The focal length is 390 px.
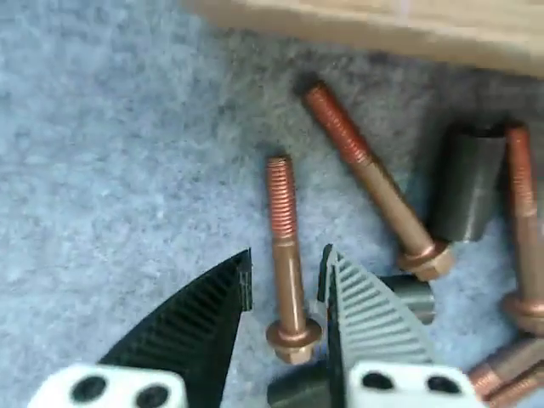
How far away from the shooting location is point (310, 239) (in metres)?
0.130

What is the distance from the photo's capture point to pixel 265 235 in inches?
5.10

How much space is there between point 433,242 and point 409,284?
0.016 meters

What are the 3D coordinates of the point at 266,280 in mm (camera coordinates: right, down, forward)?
(0, 28, 136)

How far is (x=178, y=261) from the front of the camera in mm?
133

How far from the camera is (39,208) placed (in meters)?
0.125

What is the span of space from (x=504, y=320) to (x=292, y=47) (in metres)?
0.122

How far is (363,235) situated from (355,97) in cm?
4.6

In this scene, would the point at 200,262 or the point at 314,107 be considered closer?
the point at 314,107

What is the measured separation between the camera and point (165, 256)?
0.433ft

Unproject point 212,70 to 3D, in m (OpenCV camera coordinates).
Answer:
(-0.015, -0.037, 0.111)

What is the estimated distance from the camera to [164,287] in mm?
137

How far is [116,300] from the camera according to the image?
0.138 metres

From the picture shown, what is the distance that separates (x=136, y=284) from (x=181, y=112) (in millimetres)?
63

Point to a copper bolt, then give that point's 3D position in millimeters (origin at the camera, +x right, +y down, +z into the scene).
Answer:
(280, 195), at (5, -1, 119)

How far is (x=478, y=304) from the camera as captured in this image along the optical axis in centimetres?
13.9
